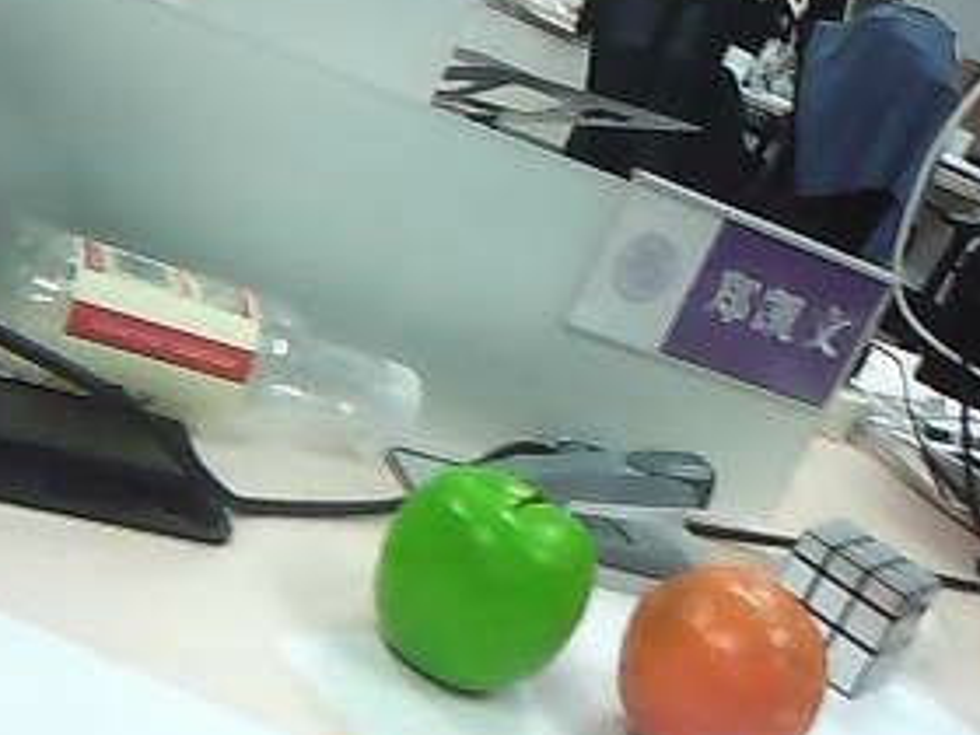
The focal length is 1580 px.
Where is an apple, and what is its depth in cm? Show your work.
Pixel: (484, 579)
Edge pixels: (420, 670), (538, 492)
Size in the image = √((538 - 420)² + (670 - 492)²) = 214 px
True size ≈ 7.7 cm
Depth = focal length × true size / size in the image = 1580 × 7.7 / 214 = 56.9 cm
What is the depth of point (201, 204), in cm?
72.3
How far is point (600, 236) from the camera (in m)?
0.79
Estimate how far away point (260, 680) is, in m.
0.54
